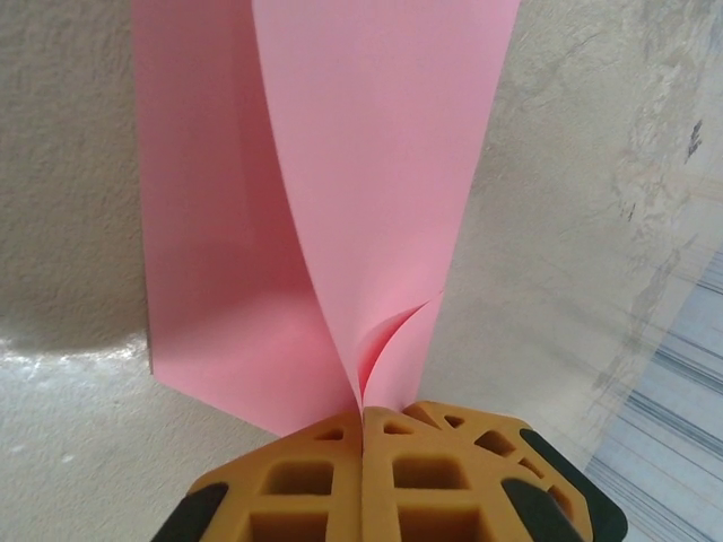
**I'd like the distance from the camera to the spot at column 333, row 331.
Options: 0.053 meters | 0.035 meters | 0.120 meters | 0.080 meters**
0.120 meters

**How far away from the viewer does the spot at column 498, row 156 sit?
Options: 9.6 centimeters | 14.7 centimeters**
14.7 centimeters

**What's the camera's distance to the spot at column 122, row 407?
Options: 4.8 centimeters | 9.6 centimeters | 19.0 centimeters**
9.6 centimeters

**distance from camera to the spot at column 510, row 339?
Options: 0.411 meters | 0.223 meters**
0.223 meters

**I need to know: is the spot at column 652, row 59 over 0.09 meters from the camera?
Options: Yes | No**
Yes

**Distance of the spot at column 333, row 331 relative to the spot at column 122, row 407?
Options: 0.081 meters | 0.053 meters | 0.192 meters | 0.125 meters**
0.053 meters

